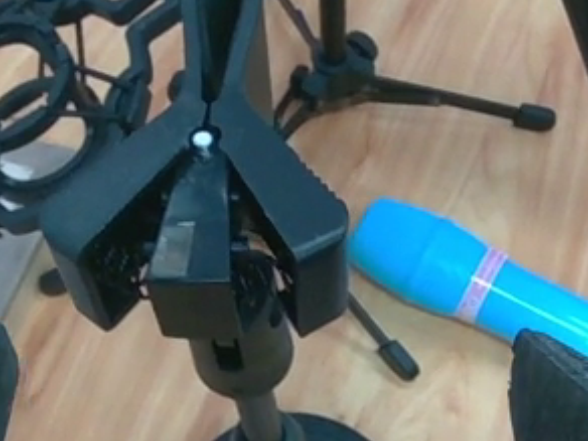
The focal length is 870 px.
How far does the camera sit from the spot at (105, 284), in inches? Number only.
6.0
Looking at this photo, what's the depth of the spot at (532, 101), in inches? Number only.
20.1
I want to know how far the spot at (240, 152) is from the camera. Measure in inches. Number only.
6.0
